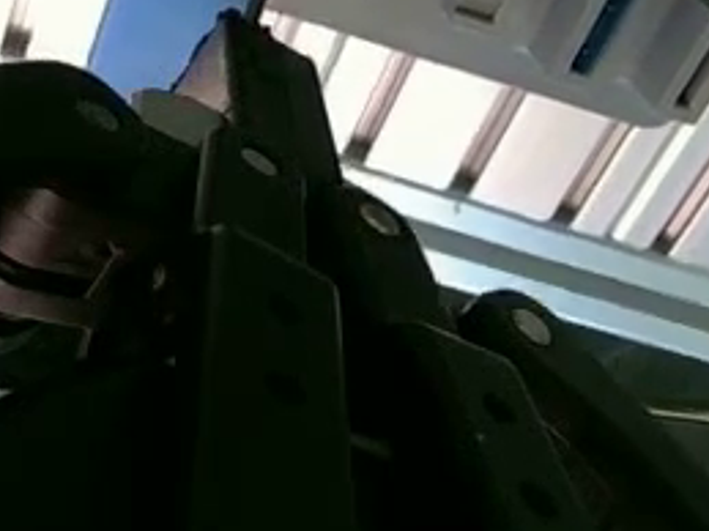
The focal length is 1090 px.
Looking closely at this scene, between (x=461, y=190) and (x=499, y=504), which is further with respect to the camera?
(x=461, y=190)

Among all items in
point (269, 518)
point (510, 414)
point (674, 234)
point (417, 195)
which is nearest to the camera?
point (269, 518)

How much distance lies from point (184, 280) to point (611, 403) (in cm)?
4.9

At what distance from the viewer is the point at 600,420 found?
0.116 m

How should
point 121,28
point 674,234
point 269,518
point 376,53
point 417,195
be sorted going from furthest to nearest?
point 674,234, point 417,195, point 376,53, point 121,28, point 269,518

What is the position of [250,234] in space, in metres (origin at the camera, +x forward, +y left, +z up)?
(0.106, 0.010, 0.003)

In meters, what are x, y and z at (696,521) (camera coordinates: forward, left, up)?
(0.108, -0.031, -0.023)

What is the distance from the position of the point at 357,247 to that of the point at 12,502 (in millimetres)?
56

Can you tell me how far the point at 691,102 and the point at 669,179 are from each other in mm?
54

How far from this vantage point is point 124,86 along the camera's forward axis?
172mm

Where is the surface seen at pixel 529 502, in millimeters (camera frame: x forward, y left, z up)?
(90, -13, -18)

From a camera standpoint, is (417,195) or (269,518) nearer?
(269,518)

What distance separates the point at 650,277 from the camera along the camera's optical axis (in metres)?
0.417

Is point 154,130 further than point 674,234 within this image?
No

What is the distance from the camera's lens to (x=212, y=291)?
90 mm

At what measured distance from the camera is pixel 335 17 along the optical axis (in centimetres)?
33.1

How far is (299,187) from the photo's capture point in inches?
4.81

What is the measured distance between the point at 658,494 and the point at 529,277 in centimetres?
30.0

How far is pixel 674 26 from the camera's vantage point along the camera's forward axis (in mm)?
338

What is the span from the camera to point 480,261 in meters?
0.403

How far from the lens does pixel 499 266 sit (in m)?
0.405

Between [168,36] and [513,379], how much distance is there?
0.091 meters

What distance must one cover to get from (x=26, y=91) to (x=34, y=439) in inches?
1.71
